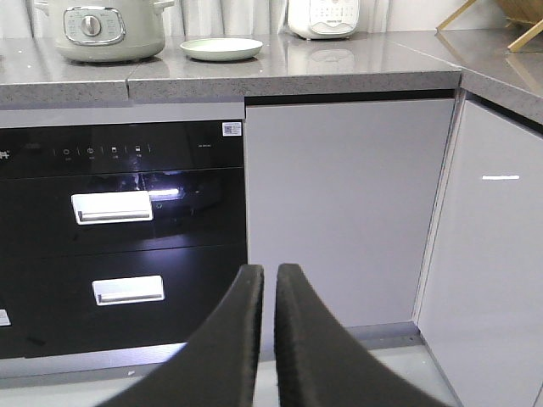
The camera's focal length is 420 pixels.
* **the spot at pixel <55, 169> camera distance:** 89.1 cm
* **camera range to the spot at pixel <13, 25>:** 132.4 cm
* **camera-to-spot at pixel <221, 222> distance:** 100.4 cm
* **the spot at pixel <387, 380> or the spot at pixel <455, 343> farther away:** the spot at pixel <455, 343>
* **the spot at pixel <432, 348> camera range:** 112.5 cm
* **depth of the spot at pixel <44, 283>:** 102.4 cm
* **real distance the spot at pixel <455, 343> to the spot at pixel <13, 25>:** 154.5 cm
